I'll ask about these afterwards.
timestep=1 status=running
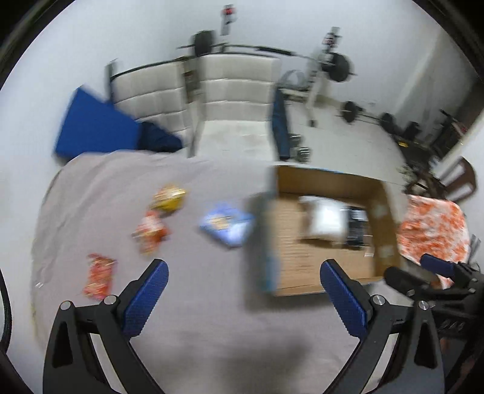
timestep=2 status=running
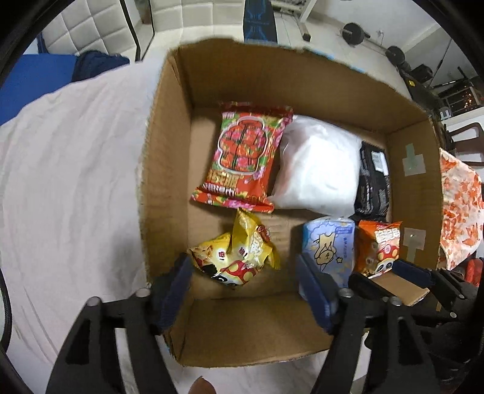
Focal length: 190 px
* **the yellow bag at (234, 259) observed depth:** 16.2 cm
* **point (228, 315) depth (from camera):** 16.6 cm
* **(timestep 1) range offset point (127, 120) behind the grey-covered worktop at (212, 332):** 39.5 cm
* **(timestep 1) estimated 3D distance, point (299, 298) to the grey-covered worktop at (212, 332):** 20.0 cm
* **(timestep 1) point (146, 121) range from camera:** 82.6 cm
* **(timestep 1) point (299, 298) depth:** 35.5 cm
